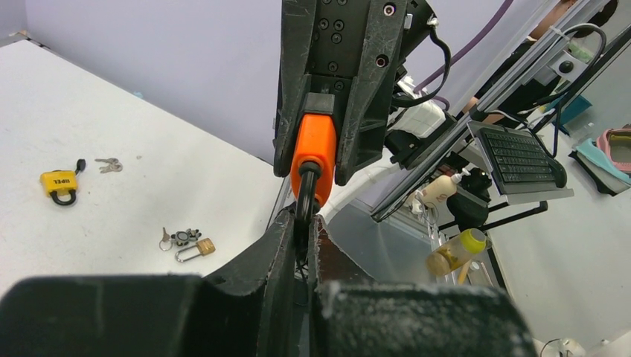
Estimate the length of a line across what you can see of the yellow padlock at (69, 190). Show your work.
True size ≈ 5.8 cm
Endpoints: (62, 171), (74, 202)
Apparent size = √((74 - 62)² + (202 - 171)²) = 33 px
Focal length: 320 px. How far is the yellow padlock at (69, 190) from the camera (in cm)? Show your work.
Distance = focal length × true size / apparent size = 320 × 5.8 / 33 = 56.2 cm
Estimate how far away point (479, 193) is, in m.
1.428
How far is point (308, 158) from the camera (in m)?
0.137
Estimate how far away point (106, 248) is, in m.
0.546
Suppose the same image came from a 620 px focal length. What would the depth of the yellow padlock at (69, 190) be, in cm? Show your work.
Distance = focal length × true size / apparent size = 620 × 5.8 / 33 = 109.0 cm
